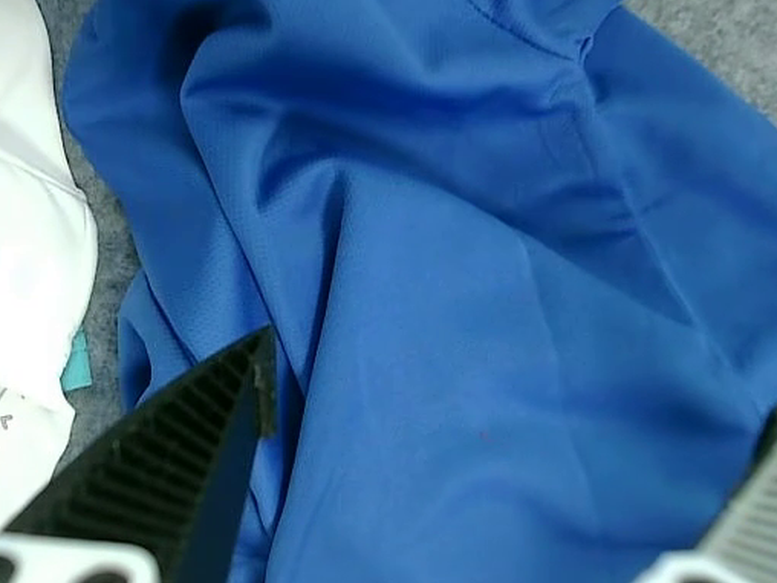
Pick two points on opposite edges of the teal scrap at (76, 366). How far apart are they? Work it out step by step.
True size ≈ 1.8 cm
Opposite edges: (76, 335), (76, 389)
Size in the image = 389 − 335 = 54 px
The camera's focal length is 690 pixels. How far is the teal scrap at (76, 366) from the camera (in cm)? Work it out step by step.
Depth = focal length × true size ÷ size in the image = 690 × 1.8 ÷ 54 = 23.0 cm
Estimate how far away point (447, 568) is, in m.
0.238
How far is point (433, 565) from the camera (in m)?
0.236
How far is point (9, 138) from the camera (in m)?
0.218
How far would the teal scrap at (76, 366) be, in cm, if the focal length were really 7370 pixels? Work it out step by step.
Depth = focal length × true size ÷ size in the image = 7370 × 1.8 ÷ 54 = 245.7 cm
